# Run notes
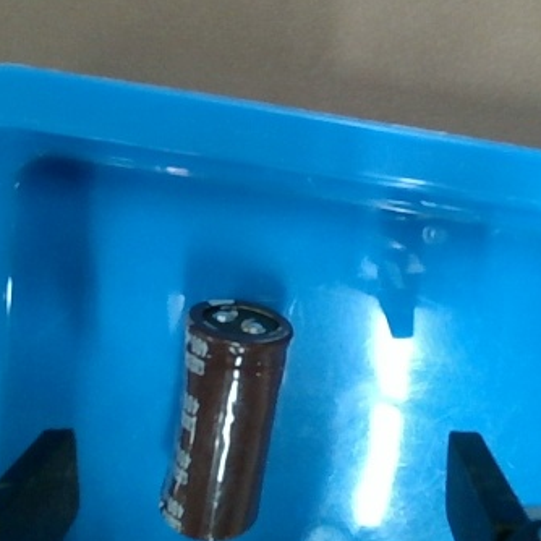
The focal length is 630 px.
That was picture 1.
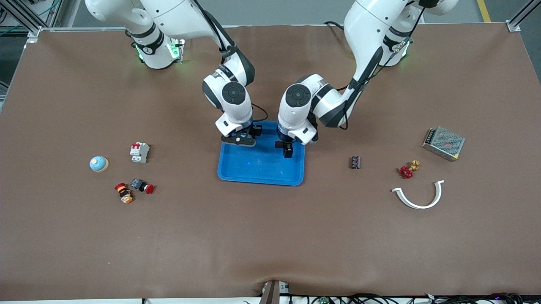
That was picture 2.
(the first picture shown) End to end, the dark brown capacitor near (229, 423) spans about 2.6 inches.
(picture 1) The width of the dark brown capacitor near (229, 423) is 1.0 inches.
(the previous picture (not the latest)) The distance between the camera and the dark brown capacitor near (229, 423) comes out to 6.5 inches.
